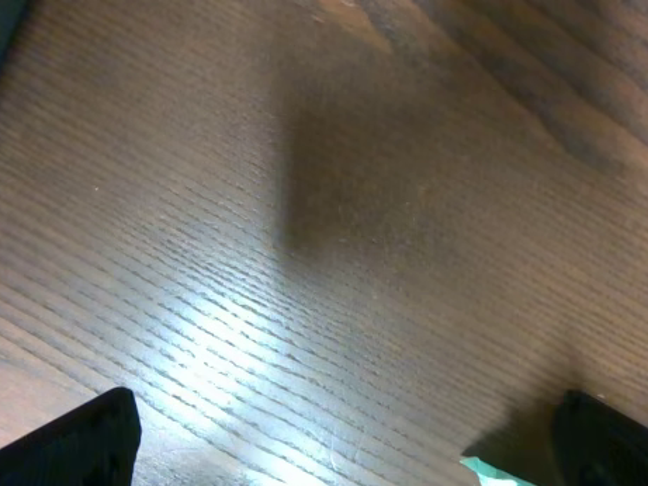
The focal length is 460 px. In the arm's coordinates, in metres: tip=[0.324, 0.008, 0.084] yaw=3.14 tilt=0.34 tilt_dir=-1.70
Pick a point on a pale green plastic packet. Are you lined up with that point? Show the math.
Pale green plastic packet: pixel (496, 483)
Going straight down, the gripper lands at: (330, 307)
Gap right in the image ~ 0.073 m
Gap up in the image ~ -0.079 m
Image right, in the arm's axes = (cos(yaw), sin(yaw)) = (cos(3.14), sin(3.14)) = (-1.000, 0.002)
Image up, in the arm's axes = (-sin(yaw), cos(yaw)) = (-0.002, -1.000)
Move = gap right * image right + gap up * image up = 0.073 * (-1.000, 0.002) + (-0.079) * (-0.002, -1.000) = (-0.073, 0.079) m
Target = tip + move = (0.324, 0.008) + (-0.073, 0.079) = (0.251, 0.087) m
Length of the move = sqrt((-0.073)**2 + 0.079**2) = 0.108 m
Lined up (within 0.02 m)? 0.108 >= 0.02, so no
